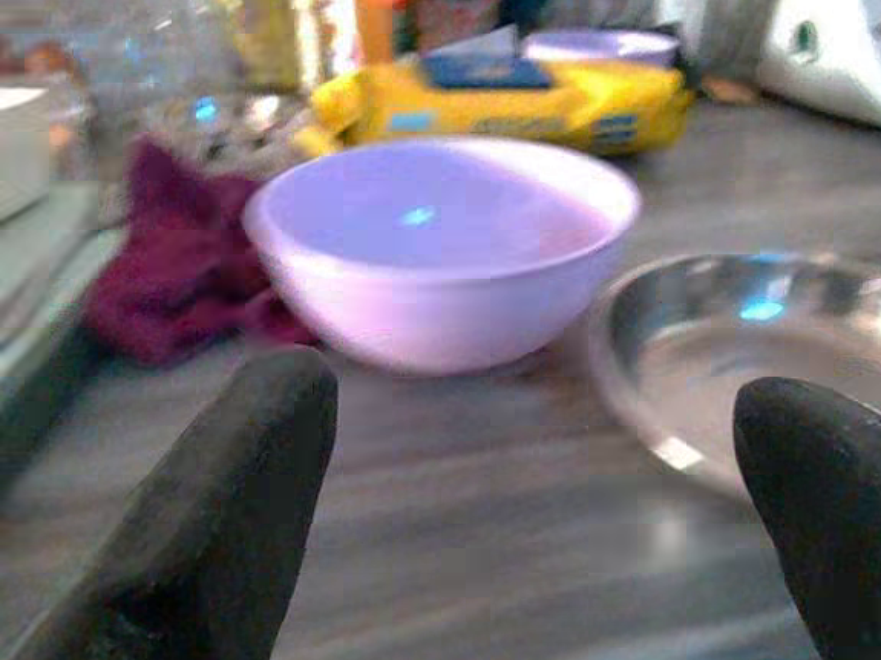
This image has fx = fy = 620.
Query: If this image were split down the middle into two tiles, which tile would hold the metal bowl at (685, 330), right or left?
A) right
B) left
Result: A) right
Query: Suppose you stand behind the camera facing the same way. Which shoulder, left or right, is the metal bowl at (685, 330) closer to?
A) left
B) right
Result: B) right
